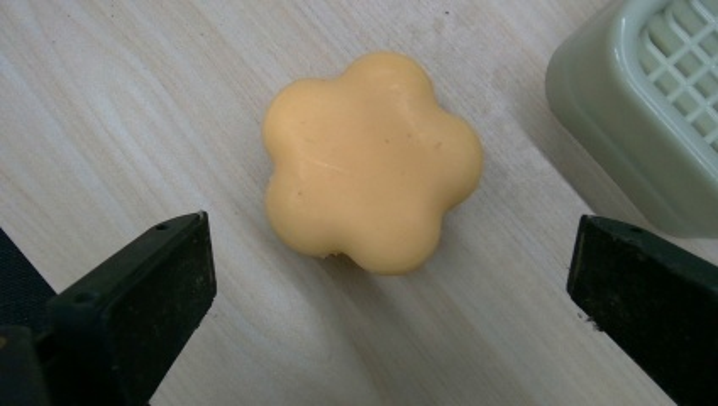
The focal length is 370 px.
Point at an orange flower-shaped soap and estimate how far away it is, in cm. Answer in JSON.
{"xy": [373, 159], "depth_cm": 9.8}
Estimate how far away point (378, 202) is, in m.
0.098
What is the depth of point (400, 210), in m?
0.098
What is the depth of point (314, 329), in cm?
13.4
